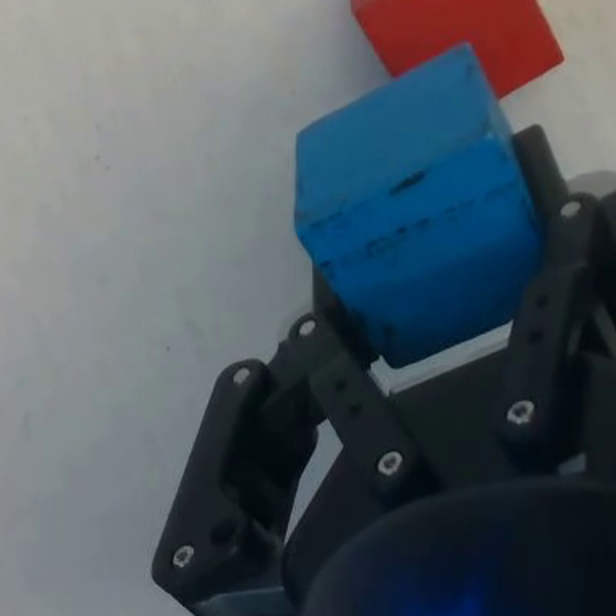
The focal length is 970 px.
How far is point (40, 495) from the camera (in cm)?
49.0
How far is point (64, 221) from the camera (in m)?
0.394
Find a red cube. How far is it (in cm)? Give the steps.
Pixel: (455, 13)
Edge pixels: (359, 25), (549, 25)
Size in the image = 549 − 359 = 190 px
Physical size ≈ 5.8 cm
Depth = focal length × physical size / size in the image = 970 × 5.8 / 190 = 29.6 cm
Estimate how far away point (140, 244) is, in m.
0.401
